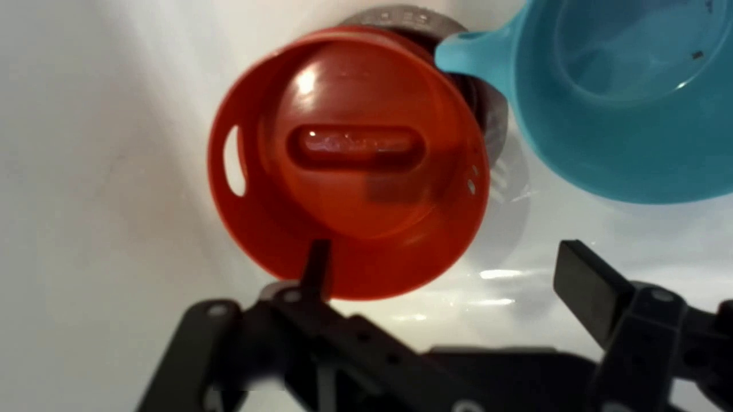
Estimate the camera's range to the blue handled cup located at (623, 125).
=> about 17.0cm
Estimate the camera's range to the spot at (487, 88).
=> about 20.3cm
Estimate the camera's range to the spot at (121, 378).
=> about 20.6cm
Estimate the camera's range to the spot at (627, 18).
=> about 16.5cm
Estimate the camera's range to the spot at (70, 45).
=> about 18.6cm
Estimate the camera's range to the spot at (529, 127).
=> about 14.8cm
